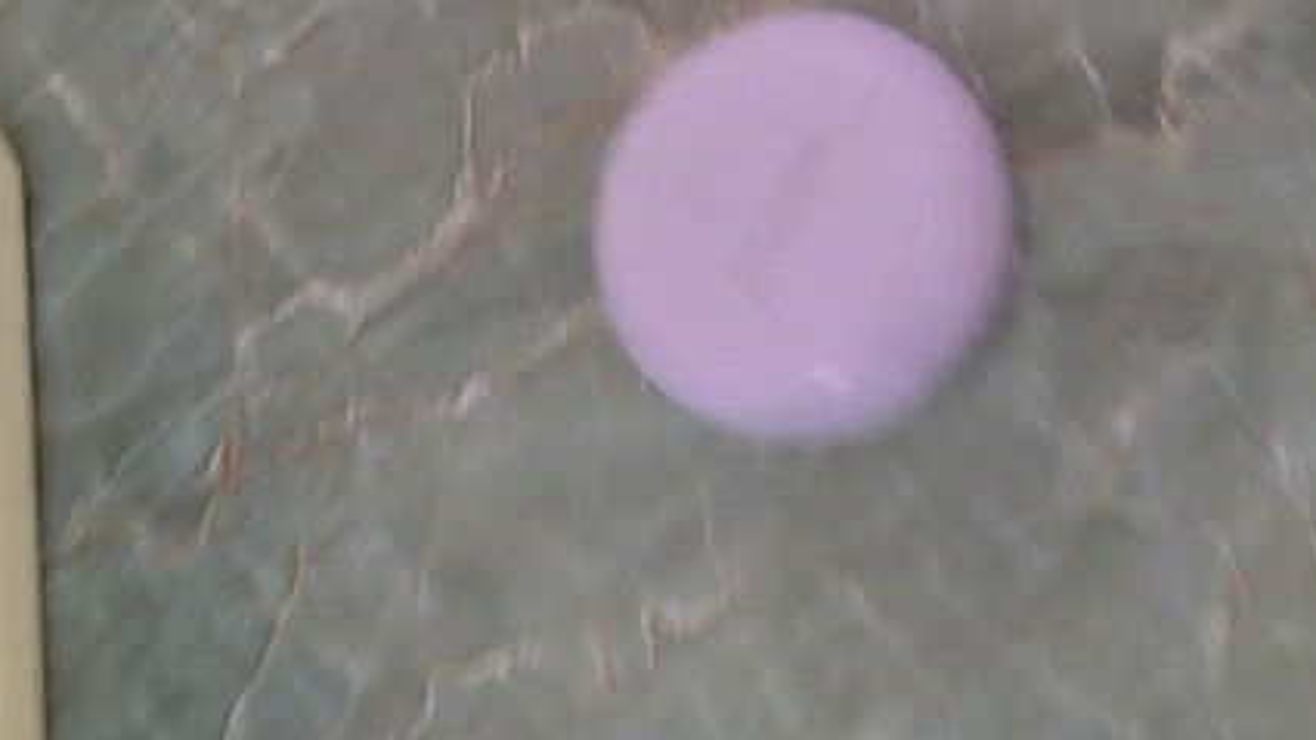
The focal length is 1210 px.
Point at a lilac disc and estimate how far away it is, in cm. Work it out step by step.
Location: (803, 218)
Endpoints: (652, 380), (954, 77)
Span in pixels = √((954 - 652)² + (380 - 77)²) = 428 px
Actual span ≈ 4.9 cm
Distance = focal length · actual span / span in pixels = 1210 · 4.9 / 428 = 13.9 cm
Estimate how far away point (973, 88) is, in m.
0.15
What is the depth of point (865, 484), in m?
0.15
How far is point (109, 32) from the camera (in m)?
0.18
